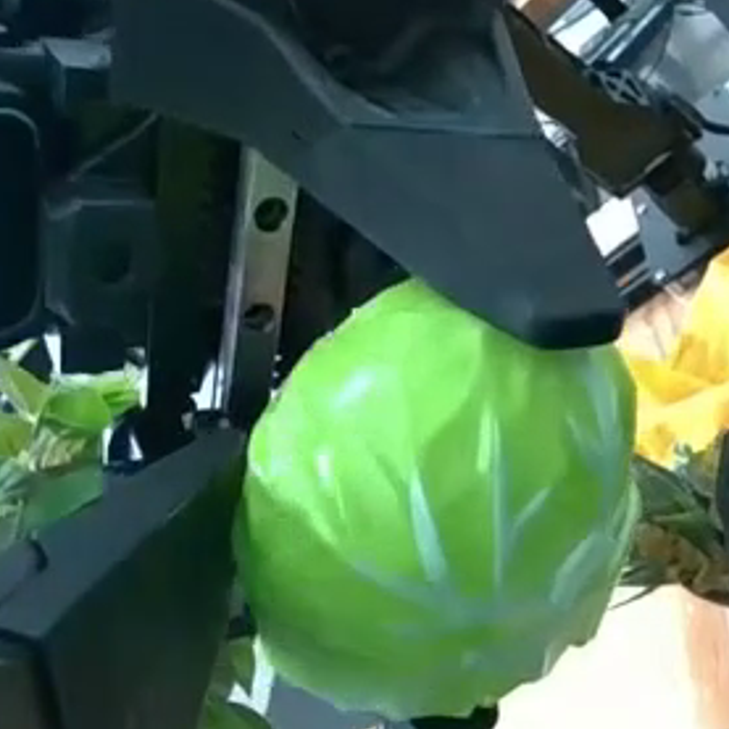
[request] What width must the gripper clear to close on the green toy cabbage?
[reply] Roughly 43 millimetres.
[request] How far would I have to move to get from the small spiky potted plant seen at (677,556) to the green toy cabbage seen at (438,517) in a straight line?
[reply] Roughly 402 millimetres.
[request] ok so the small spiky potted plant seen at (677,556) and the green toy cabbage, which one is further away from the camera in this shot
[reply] The small spiky potted plant.
